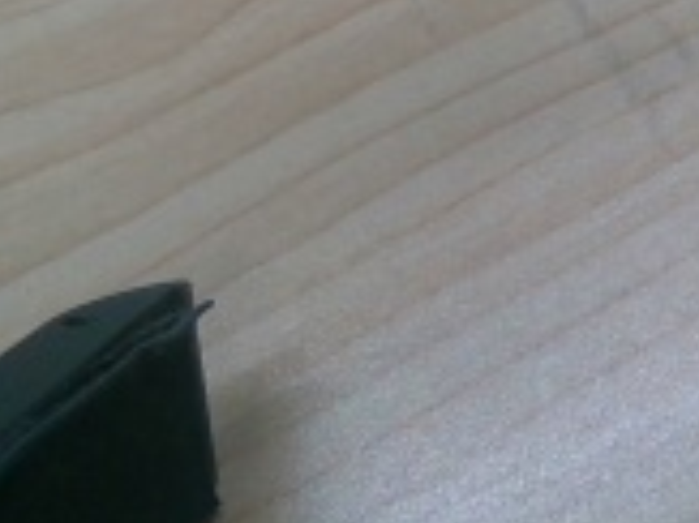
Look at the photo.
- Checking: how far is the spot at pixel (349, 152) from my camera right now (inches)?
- Approx. 4.9 in.
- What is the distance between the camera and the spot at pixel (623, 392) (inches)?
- Approx. 4.1 in.
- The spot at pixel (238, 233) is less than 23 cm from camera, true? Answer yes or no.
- Yes.
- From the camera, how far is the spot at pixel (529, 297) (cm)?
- Approx. 11.0 cm.
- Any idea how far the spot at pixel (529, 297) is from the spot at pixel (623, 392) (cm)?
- Approx. 1.6 cm.
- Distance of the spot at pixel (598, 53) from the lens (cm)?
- Approx. 12.1 cm.
